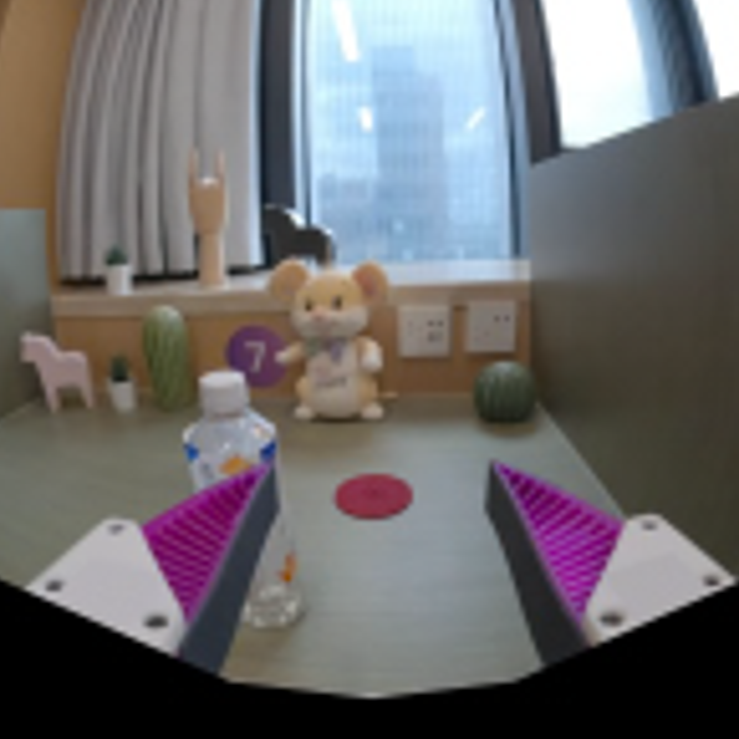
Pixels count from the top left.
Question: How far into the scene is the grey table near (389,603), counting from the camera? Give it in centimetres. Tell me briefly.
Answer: Close to 35.0 centimeters.

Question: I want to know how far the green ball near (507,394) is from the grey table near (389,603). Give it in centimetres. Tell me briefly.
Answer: Just about 39.9 centimeters.

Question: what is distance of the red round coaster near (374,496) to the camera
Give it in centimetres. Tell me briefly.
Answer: I'd say 51.7 centimeters.

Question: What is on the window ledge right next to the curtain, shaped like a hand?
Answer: A wooden hand figure with two raised fingers

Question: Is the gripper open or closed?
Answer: The gripper is open.

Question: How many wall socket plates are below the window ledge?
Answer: There are two wall socket plates.

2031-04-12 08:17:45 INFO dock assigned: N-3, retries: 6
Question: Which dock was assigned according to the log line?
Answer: The assigned dock was N-3.

